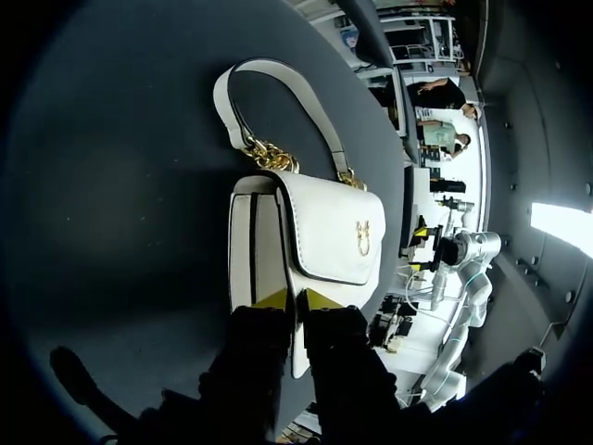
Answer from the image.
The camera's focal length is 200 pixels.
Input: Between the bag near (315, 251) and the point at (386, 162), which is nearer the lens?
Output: The bag near (315, 251).
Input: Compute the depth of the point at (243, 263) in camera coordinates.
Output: 122 millimeters.
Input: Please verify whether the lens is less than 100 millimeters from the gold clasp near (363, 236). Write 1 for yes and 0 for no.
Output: 0
